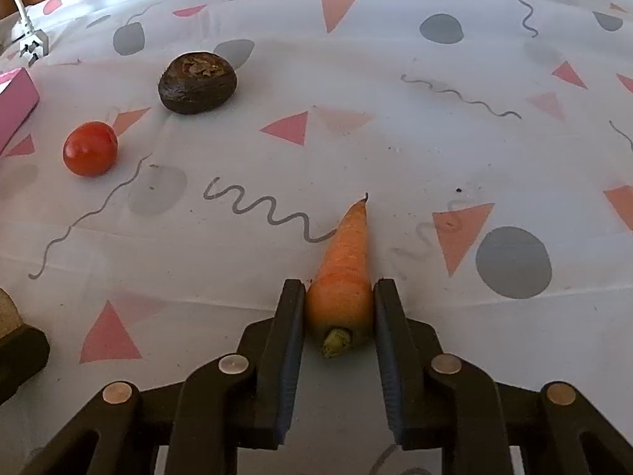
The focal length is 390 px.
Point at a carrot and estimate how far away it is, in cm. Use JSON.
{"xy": [345, 273], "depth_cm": 11.7}
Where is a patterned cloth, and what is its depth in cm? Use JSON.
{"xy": [533, 139], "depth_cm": 17.4}
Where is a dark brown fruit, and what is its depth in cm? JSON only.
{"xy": [197, 92], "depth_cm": 19.2}
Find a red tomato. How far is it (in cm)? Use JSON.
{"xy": [90, 148], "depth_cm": 16.0}
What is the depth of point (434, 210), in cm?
14.9
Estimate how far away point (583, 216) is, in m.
0.141
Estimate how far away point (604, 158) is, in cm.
16.3
